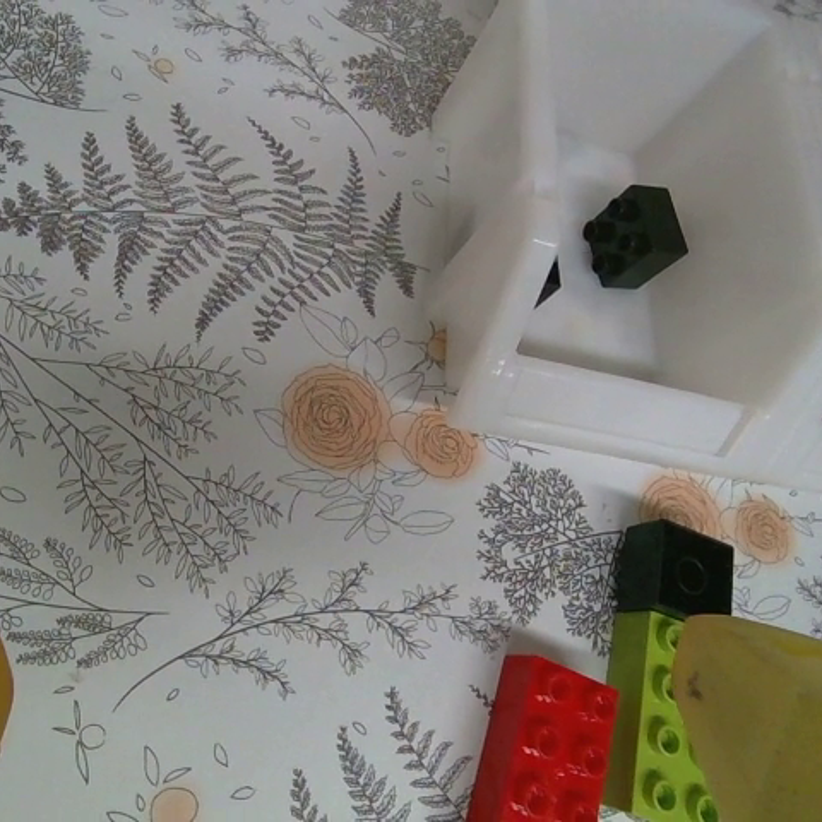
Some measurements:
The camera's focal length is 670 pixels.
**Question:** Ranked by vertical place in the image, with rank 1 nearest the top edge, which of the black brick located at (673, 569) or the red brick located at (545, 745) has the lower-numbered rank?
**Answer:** the black brick

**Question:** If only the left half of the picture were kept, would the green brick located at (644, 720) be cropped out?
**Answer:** yes

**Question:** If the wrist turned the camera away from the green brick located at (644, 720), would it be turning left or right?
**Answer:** left

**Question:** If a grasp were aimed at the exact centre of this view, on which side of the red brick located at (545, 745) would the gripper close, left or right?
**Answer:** left

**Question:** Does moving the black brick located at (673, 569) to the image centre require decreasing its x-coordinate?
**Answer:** yes

